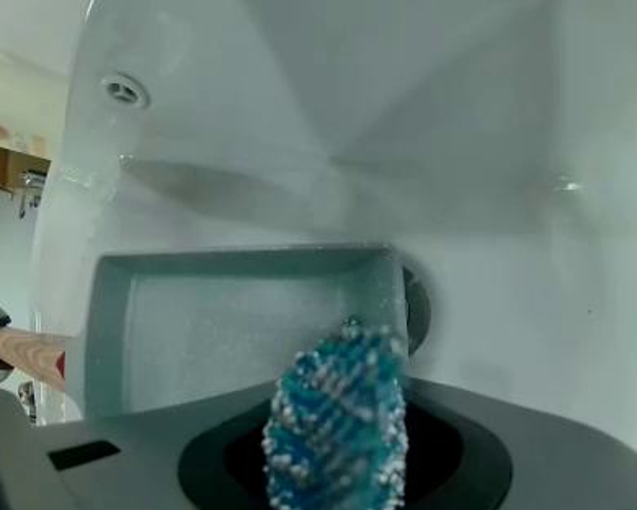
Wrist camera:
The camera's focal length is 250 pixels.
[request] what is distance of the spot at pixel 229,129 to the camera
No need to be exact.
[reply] Approx. 120 mm.
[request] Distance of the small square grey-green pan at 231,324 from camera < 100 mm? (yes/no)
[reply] No.
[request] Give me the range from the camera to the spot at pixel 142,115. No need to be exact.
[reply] Approx. 117 mm.
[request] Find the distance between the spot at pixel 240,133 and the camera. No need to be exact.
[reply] Approx. 120 mm.
